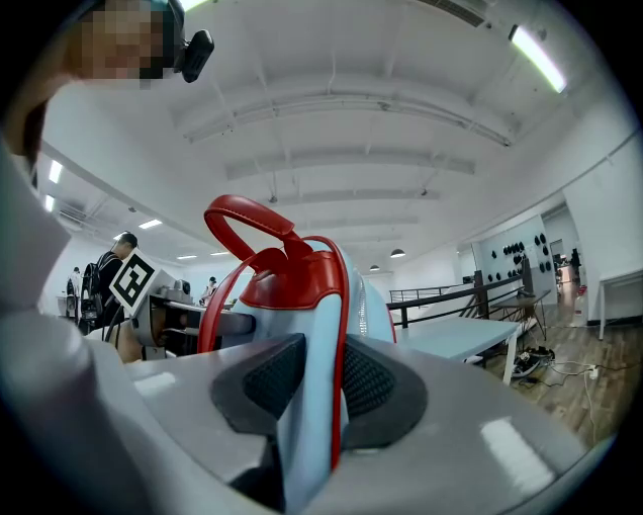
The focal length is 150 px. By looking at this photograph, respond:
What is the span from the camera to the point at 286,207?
184.47 inches

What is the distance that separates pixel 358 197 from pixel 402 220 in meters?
2.74

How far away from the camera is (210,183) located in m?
2.98

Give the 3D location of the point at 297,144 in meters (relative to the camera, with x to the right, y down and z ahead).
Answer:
(-0.450, -2.149, 2.489)

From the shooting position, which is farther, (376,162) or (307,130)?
(376,162)

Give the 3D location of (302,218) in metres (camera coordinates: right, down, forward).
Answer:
(-0.680, -1.436, 5.424)

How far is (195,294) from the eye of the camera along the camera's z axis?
21.431 ft

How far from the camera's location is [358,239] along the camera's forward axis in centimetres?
732.3

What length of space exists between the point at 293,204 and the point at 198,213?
3034mm

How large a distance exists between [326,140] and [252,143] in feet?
4.51

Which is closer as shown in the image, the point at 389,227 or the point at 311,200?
the point at 311,200

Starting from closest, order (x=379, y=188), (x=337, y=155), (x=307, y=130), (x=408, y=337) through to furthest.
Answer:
(x=408, y=337), (x=307, y=130), (x=337, y=155), (x=379, y=188)

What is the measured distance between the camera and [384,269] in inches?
344.54

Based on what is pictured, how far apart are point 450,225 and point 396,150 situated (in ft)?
11.18

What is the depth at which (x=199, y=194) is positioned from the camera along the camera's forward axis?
3196mm

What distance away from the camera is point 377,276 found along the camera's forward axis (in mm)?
9373

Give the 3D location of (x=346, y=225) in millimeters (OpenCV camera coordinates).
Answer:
(981, -1282, 5916)

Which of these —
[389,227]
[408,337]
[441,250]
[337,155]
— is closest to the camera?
[408,337]

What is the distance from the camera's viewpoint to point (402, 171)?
11.006 ft

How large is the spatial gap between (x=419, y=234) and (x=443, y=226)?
60.78 inches

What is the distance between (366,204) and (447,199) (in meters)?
2.89

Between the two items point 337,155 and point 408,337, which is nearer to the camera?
point 408,337

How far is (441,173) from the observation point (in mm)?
3202
